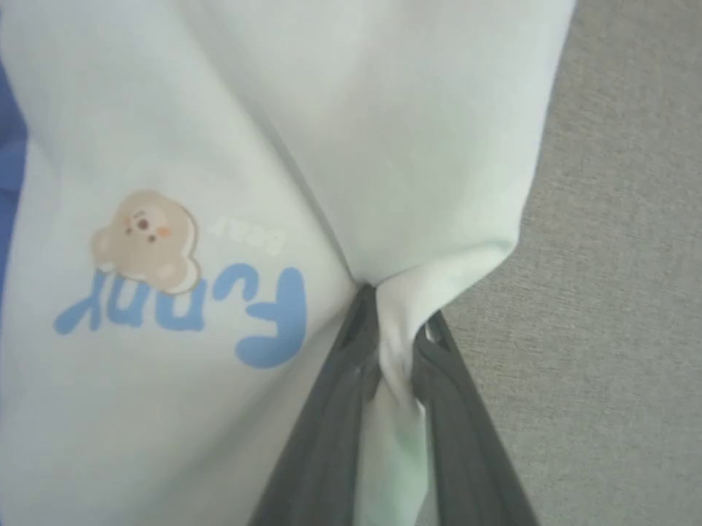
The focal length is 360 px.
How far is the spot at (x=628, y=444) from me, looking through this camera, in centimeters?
16 cm
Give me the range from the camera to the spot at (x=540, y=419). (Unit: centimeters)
15 cm
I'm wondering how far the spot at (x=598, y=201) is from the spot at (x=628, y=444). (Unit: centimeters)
12 cm
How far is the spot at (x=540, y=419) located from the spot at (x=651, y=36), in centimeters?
17 cm
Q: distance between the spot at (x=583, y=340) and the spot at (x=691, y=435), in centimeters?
9 cm
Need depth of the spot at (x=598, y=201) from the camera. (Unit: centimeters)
14 cm
